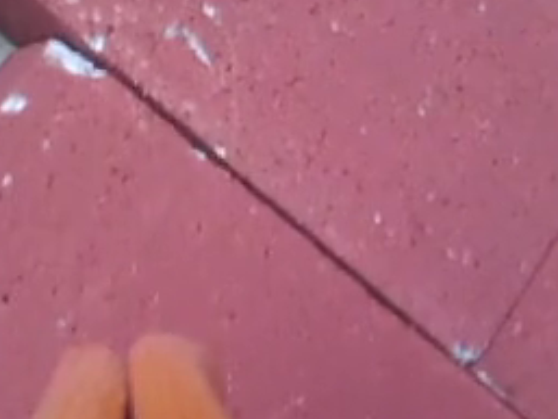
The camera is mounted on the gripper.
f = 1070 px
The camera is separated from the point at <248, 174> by 237 millimetres.
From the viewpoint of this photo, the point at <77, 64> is 220 millimetres away.
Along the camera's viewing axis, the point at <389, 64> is 251 millimetres out.
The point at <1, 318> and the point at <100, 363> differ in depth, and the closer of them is the point at <100, 363>.
